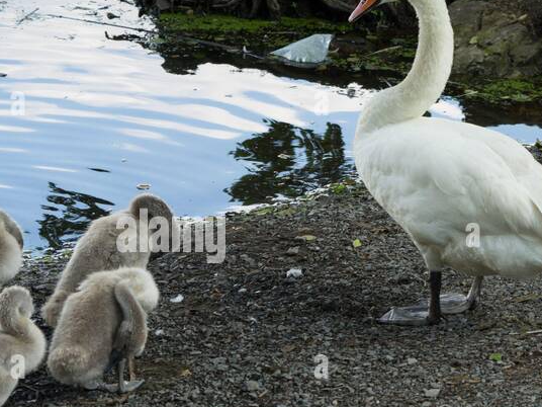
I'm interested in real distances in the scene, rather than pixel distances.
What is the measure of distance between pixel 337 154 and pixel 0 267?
5.50 metres

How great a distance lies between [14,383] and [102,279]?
92 centimetres

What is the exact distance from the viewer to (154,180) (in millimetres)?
11488

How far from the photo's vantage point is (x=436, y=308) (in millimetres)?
7988

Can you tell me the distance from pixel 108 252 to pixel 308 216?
2823 mm

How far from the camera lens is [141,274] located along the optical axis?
7.33 metres

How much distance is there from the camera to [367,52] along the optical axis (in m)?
16.5

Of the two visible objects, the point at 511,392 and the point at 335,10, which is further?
the point at 335,10

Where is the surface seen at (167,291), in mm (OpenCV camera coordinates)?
(-733, 618, 8855)

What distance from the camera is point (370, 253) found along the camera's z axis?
943 cm

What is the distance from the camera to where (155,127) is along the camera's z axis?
42.7 feet

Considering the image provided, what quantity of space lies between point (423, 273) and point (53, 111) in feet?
18.3

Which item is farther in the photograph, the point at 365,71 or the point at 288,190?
the point at 365,71

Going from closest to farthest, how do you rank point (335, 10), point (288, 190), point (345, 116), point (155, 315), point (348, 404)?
point (348, 404) < point (155, 315) < point (288, 190) < point (345, 116) < point (335, 10)

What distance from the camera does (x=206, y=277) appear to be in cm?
901

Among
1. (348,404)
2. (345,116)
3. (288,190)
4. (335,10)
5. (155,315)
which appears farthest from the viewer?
(335,10)

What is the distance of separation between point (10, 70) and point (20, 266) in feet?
20.4

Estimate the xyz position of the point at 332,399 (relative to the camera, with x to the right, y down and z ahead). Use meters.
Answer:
(0.34, 1.09, 6.99)

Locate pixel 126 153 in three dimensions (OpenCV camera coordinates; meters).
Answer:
(-1.39, -0.48, 12.12)

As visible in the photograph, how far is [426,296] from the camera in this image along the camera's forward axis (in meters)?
8.59

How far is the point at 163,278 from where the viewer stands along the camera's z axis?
9107mm

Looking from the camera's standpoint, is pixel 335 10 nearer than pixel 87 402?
No

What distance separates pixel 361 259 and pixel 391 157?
5.73 feet
